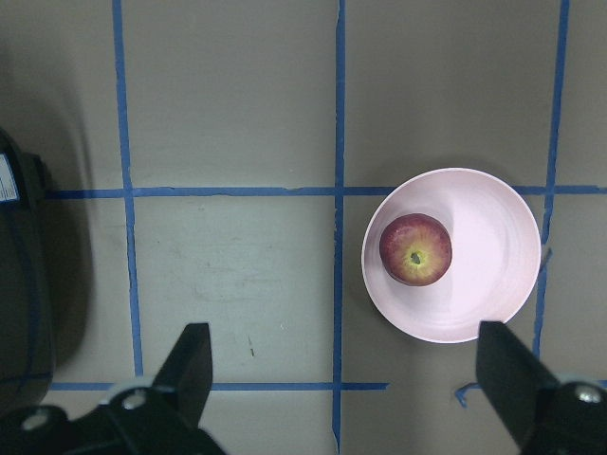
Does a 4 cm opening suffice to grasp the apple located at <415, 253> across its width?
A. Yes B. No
B
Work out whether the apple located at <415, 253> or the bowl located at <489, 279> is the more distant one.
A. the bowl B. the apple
A
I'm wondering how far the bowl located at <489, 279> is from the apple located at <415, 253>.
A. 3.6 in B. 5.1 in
B
